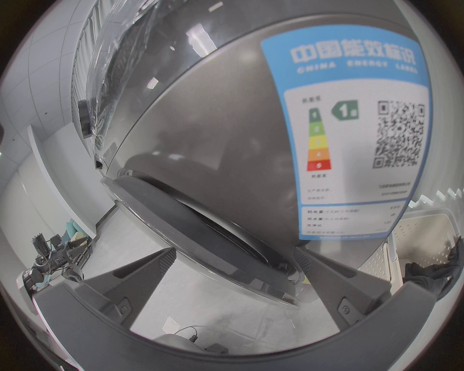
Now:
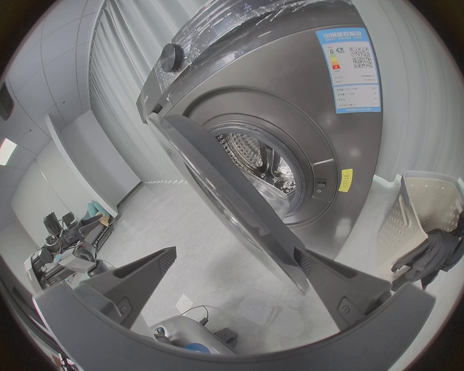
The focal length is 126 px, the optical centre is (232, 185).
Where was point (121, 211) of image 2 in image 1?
[99, 232]
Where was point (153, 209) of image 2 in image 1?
[130, 234]
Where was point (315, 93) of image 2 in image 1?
[258, 211]
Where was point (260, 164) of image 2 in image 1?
hidden
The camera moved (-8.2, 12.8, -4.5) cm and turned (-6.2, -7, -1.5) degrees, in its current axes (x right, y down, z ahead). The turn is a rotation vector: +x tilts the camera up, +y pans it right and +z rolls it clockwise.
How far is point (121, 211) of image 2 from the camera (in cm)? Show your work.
Same point in image 1: (99, 232)
Lens distortion: too large to triangulate
Depth by eye ≈ 236.5 cm
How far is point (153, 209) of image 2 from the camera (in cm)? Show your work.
Same point in image 1: (130, 234)
Lens distortion: too large to triangulate
Depth by eye ≈ 162.0 cm
